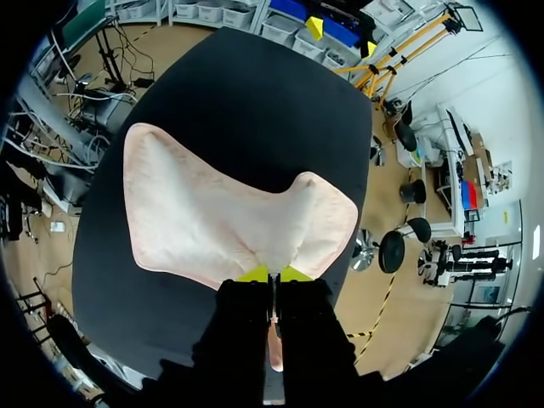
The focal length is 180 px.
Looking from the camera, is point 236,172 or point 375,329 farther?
point 375,329

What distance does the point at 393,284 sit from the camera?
4.980 feet

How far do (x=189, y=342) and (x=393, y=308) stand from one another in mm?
2227

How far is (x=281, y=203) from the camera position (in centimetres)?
37.4

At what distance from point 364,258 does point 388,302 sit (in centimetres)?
79.1

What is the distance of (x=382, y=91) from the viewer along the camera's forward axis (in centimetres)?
166.1

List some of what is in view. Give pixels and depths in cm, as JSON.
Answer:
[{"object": "towel", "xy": [213, 221], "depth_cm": 33.4}]

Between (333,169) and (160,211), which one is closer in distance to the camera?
(160,211)

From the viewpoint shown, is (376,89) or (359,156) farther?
(376,89)

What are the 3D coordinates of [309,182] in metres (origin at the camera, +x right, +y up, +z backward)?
(0.077, 0.042, -0.400)

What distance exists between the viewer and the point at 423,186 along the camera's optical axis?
1.48 meters

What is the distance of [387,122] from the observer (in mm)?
1739

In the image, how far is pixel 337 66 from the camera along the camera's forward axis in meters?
1.36

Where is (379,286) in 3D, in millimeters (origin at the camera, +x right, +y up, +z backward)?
(1049, -861, -1443)

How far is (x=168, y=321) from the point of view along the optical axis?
0.898 ft

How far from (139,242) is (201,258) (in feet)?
0.46

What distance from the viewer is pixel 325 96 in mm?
501

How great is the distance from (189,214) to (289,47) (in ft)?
6.08
